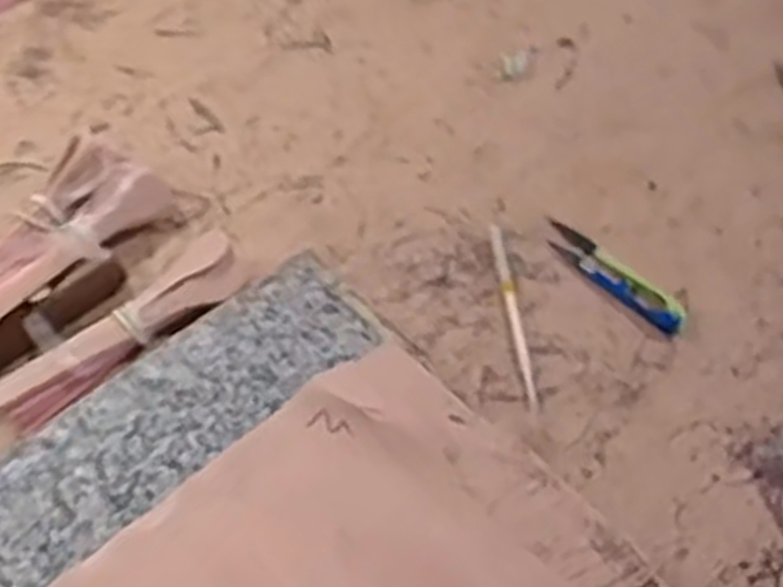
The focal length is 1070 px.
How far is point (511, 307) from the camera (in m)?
0.61
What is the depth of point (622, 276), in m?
0.62
